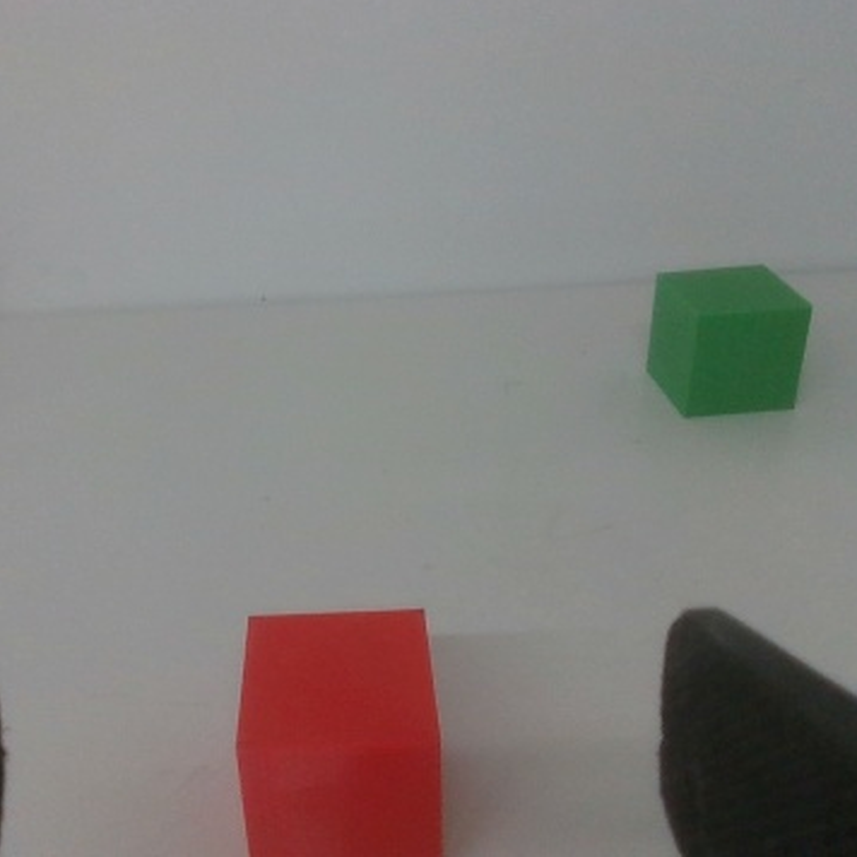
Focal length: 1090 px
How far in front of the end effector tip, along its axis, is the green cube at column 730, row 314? approximately 35.7 cm
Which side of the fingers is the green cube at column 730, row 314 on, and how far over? 18.1 cm right
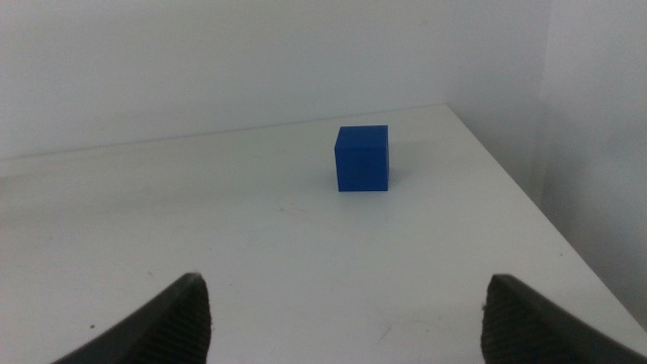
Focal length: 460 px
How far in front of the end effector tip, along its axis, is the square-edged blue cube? approximately 32.4 cm
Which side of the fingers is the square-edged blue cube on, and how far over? 3.1 cm right
